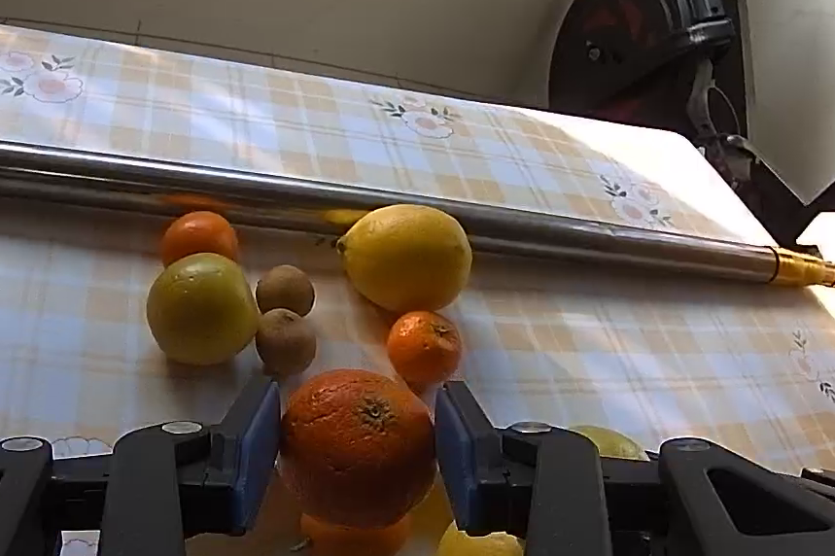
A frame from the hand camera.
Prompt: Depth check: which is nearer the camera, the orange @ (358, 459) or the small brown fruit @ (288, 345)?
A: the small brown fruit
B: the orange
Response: B

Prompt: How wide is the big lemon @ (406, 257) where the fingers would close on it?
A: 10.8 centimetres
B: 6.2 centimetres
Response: B

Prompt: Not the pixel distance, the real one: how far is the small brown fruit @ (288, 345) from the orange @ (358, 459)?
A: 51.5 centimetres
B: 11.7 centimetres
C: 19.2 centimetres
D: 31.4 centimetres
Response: C

